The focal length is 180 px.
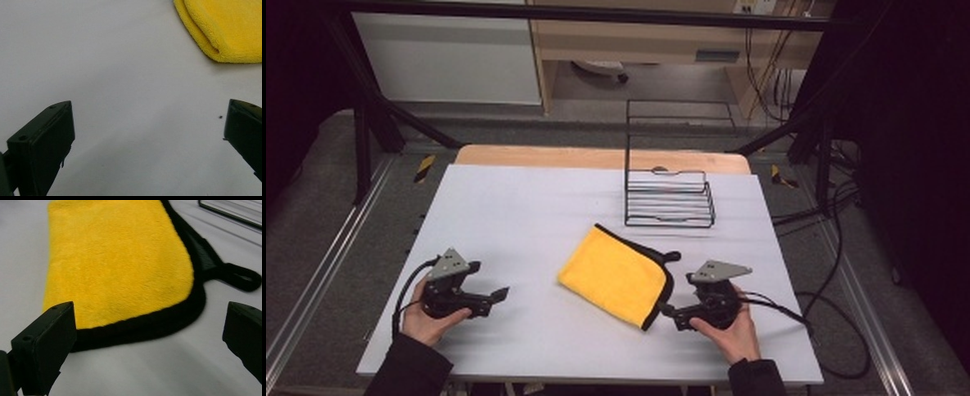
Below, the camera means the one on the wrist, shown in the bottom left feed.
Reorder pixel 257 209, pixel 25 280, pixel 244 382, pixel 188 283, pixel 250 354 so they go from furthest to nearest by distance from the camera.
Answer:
pixel 257 209 → pixel 25 280 → pixel 188 283 → pixel 244 382 → pixel 250 354

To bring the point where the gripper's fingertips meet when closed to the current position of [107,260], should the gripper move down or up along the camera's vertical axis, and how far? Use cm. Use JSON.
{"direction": "up", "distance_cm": 4.4}

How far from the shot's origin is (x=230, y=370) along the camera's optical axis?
0.125 m

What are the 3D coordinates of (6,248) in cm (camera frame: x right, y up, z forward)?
(-16.0, 6.4, 22.9)

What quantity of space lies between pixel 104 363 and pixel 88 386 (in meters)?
0.019

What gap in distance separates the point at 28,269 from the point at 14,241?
6.5cm

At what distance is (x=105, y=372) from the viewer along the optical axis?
13.3cm

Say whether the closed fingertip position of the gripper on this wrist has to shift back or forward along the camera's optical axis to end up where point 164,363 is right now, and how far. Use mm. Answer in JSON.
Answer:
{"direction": "forward", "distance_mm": 21}

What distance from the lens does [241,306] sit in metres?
0.084

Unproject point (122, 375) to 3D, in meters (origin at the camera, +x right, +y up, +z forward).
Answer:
(-0.006, -0.057, 0.131)

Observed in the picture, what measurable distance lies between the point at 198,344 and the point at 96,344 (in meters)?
0.081

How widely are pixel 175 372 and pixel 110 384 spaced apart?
48 mm

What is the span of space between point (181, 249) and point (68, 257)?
0.115 metres

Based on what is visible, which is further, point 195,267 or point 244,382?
point 195,267

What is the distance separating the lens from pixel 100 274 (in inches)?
6.64

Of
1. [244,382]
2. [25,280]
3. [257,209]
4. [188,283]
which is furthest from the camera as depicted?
[257,209]

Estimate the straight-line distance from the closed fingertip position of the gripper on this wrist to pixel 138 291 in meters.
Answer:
0.045

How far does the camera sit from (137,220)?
205mm

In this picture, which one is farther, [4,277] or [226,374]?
[4,277]

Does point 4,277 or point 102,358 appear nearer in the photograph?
point 102,358

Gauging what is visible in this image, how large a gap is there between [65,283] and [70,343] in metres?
0.092

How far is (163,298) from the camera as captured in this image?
0.150 m

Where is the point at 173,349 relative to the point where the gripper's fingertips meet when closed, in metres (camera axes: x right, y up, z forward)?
(0.023, -0.034, 0.026)

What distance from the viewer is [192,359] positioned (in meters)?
0.132

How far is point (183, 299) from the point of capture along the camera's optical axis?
0.489 feet

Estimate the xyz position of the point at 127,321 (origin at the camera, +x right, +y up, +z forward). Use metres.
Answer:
(-0.003, -0.019, 0.144)

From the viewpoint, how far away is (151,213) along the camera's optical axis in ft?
0.681
